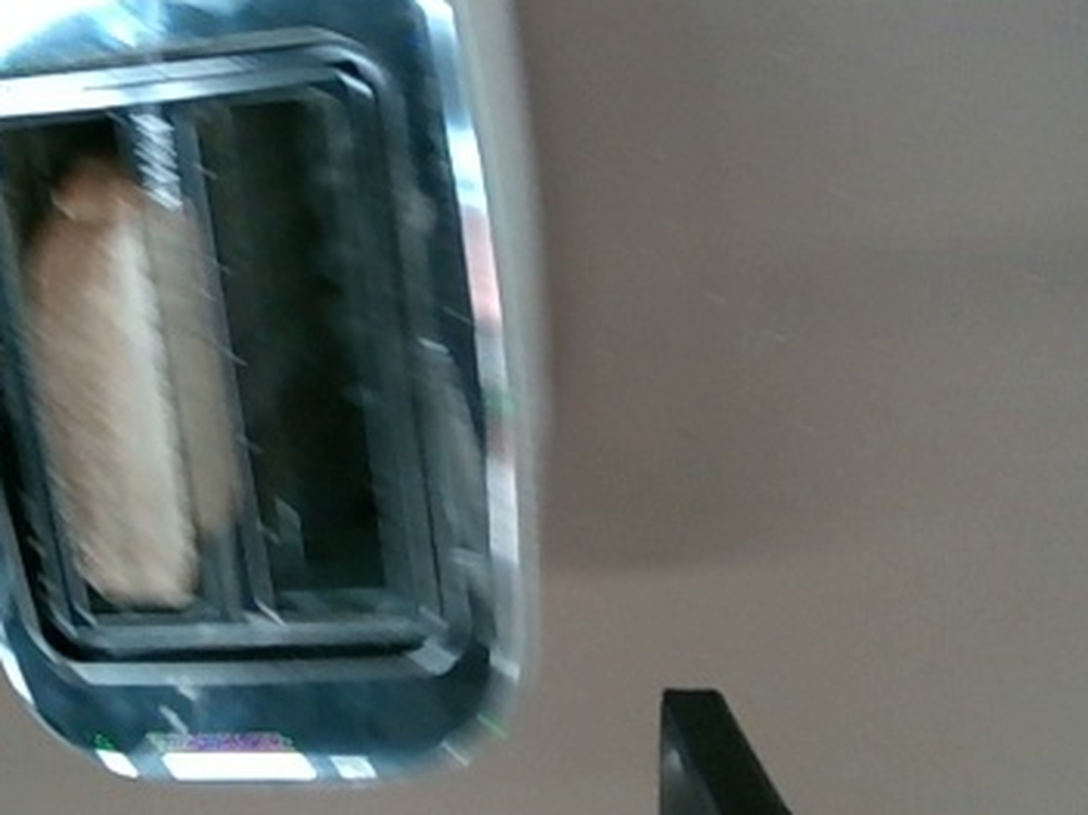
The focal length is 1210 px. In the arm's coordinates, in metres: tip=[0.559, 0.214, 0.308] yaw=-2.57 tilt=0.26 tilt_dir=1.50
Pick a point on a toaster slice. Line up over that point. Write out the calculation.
Toaster slice: pixel (116, 395)
Spot straight below the gripper: (432, 363)
Error right in the picture: about -0.074 m
Error up in the picture: about -0.005 m
Picture right, in the arm's axes = (cos(yaw), sin(yaw)) = (cos(-2.57), sin(-2.57)) = (-0.841, -0.541)
Picture up, in the arm's axes = (-sin(yaw), cos(yaw)) = (0.541, -0.841)
Move = error right * picture right + error up * picture up = -0.074 * (-0.841, -0.541) + (-0.005) * (0.541, -0.841) = (0.060, 0.044) m
Goal = tip + move = (0.559, 0.214) + (0.060, 0.044) = (0.619, 0.258) m
Distance to move = sqrt(0.060^2 + 0.044^2) = 0.074 m
Already lined up (within 0.02 m)? 0.074 >= 0.02, so no
